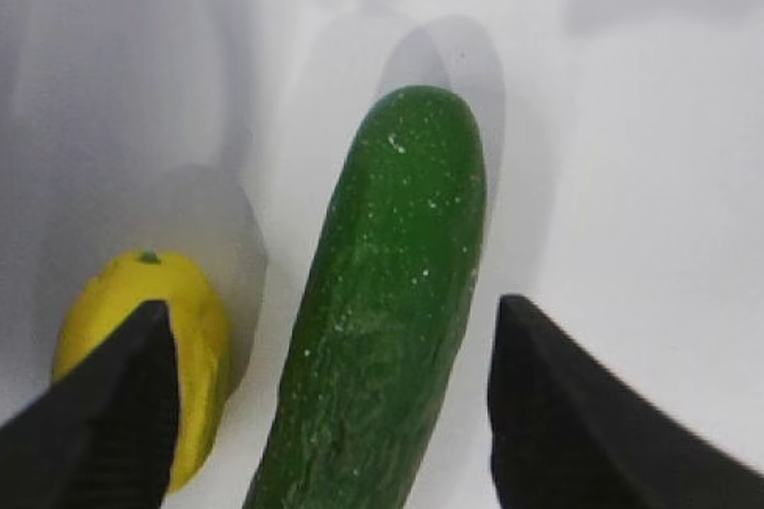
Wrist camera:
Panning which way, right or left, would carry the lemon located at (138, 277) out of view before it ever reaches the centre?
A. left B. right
B
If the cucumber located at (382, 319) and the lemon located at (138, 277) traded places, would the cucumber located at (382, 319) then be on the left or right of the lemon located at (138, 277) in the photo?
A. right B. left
B
